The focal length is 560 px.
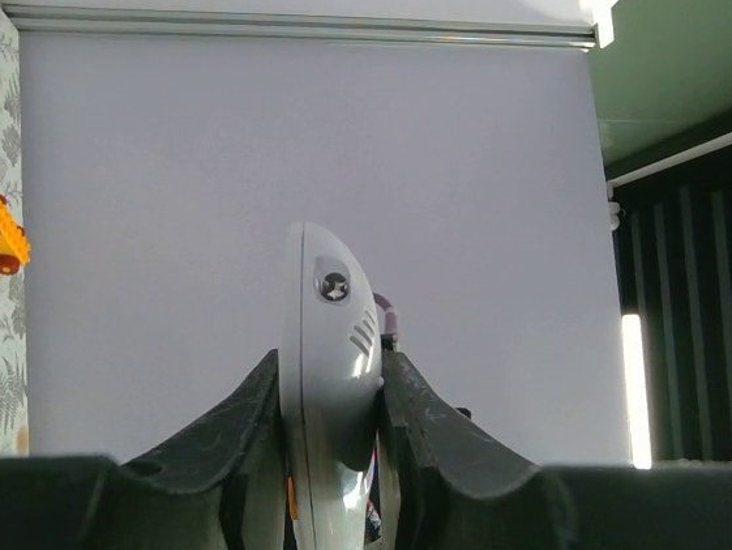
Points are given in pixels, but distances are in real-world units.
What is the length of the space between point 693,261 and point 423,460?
2617 mm

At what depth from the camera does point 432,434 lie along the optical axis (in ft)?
0.29

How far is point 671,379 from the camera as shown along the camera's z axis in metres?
2.37

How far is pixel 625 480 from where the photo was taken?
3.4cm

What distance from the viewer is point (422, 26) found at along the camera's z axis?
3.105 feet

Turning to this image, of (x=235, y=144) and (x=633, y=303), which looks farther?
(x=633, y=303)

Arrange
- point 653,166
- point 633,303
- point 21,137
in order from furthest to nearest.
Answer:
point 633,303
point 653,166
point 21,137

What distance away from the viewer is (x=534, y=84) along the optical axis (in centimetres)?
99.8

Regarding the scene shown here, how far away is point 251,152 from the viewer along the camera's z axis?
34.77 inches

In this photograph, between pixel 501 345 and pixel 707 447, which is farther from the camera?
pixel 707 447

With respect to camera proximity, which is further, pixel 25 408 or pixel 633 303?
pixel 633 303

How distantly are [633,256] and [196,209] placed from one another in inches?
90.97

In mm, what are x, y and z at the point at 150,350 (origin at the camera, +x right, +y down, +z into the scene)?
(-320, 112, 819)

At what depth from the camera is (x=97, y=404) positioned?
2.606 feet

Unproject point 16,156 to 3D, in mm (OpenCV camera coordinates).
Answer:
(-488, -166, 765)

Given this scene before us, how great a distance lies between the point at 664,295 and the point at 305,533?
2.65 metres

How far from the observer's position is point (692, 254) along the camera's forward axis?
2.34 metres

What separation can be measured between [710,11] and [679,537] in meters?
1.95

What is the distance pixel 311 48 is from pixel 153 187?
341mm

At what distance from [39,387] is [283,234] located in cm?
41.7

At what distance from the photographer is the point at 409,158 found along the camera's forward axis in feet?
3.07

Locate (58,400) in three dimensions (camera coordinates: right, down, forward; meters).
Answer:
(-0.443, 0.180, 0.784)

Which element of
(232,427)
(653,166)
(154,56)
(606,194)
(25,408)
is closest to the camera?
(232,427)
